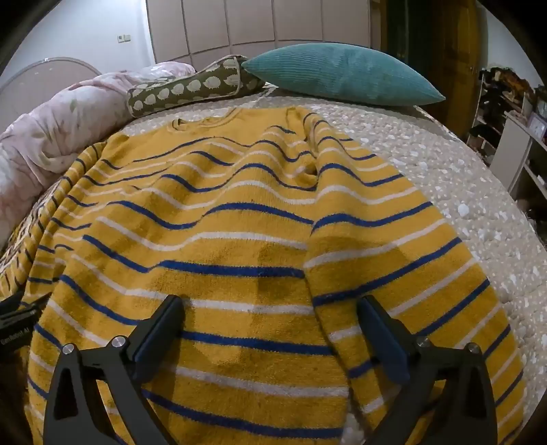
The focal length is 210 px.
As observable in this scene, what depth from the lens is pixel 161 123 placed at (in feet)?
1.274

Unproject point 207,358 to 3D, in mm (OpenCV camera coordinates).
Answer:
(-30, 59, 86)

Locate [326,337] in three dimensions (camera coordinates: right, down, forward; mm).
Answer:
(27, 49, 90)

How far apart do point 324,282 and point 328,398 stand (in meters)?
0.058

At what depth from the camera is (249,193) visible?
136mm

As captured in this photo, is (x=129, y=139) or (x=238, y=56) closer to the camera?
(x=129, y=139)

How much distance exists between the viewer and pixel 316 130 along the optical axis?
18.4 centimetres

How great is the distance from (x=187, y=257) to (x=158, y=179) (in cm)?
9.5

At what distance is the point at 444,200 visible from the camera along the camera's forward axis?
155 millimetres

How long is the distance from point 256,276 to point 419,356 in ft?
0.287

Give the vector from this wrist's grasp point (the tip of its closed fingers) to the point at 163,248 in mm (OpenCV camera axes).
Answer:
(-76, -27, 6)

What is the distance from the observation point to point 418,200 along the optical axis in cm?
14.4

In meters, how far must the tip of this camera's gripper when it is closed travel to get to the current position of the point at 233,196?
0.067

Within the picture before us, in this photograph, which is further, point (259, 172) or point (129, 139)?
point (129, 139)

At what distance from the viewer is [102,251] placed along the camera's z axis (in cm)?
11.8

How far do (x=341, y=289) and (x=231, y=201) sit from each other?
85 millimetres

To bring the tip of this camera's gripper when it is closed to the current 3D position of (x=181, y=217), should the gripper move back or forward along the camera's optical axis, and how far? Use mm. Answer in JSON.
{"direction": "forward", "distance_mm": 25}

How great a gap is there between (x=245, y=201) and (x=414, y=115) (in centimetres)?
46.7

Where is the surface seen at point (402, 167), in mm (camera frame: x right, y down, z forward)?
(151, -77, 197)

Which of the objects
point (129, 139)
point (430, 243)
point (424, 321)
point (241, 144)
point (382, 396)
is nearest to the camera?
point (382, 396)

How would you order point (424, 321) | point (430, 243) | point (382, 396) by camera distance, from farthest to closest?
point (430, 243), point (424, 321), point (382, 396)

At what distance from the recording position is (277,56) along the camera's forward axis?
313 millimetres

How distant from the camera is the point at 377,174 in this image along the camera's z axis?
0.170 m

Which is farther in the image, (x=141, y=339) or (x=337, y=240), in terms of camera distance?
(x=337, y=240)

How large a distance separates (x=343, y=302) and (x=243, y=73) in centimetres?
51.0

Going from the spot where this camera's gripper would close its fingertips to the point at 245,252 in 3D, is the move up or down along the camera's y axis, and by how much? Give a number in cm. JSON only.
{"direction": "up", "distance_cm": 2.7}

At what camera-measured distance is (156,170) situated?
0.698 feet
